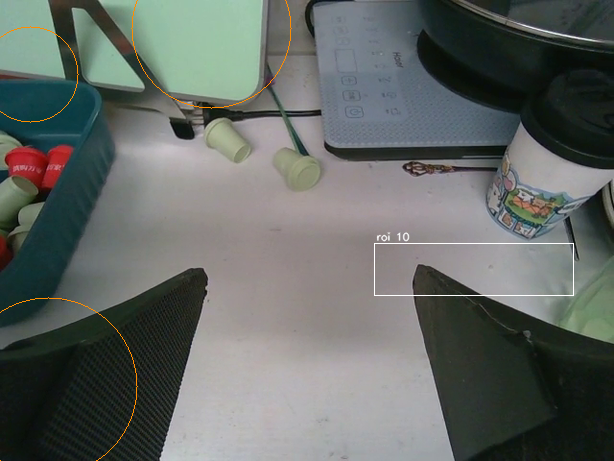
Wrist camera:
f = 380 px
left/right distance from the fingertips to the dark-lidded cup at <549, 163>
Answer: right: 180 mm
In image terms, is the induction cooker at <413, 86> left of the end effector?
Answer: no
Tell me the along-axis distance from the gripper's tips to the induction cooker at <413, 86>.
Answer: 288 mm
